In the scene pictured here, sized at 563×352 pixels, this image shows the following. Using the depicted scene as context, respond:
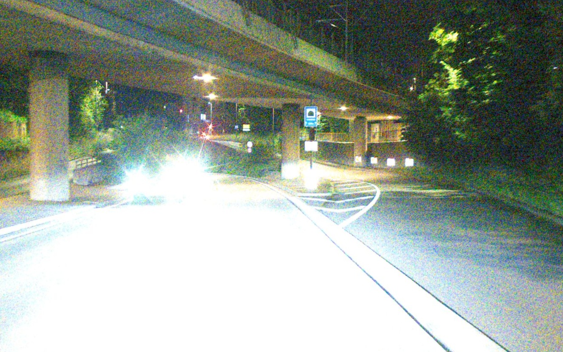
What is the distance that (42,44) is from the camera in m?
23.4

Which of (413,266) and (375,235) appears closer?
(413,266)

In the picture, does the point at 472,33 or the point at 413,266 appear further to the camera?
the point at 472,33

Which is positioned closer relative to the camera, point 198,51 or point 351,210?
point 351,210

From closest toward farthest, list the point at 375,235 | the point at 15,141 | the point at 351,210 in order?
the point at 375,235 < the point at 351,210 < the point at 15,141

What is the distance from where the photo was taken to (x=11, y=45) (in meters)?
23.8

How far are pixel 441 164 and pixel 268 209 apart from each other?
26.8 metres

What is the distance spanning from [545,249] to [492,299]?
4965 millimetres

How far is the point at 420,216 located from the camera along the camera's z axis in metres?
19.6

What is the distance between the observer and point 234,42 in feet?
97.9

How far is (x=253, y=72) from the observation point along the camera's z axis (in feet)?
117

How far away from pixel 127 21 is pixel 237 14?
5593mm

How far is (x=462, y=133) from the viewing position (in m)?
35.7

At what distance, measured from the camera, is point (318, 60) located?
39.2m

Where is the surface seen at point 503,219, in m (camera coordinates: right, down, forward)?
(5.58, 1.04, 18.44)

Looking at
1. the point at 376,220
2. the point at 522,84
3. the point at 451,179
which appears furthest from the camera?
the point at 451,179

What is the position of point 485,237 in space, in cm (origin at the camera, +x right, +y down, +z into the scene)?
(399, 115, 1432)

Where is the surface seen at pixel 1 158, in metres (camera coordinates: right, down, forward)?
(-17.36, -1.05, 45.10)

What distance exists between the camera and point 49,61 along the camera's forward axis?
25.4 m

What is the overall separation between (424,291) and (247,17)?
2114 cm

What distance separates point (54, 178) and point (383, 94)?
37525mm

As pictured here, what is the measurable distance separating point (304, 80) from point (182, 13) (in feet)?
66.1

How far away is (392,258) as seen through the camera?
1137cm
